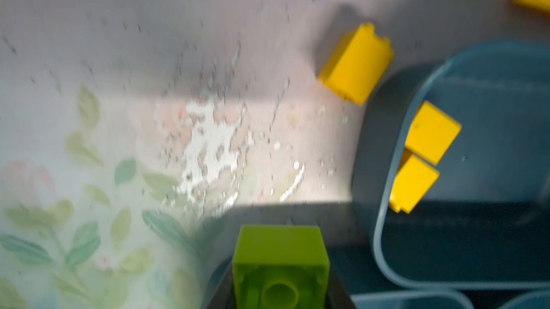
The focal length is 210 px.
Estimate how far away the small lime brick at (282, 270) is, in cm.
6.8
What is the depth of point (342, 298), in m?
0.068
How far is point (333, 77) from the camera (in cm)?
14.7
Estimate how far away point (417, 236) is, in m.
0.214
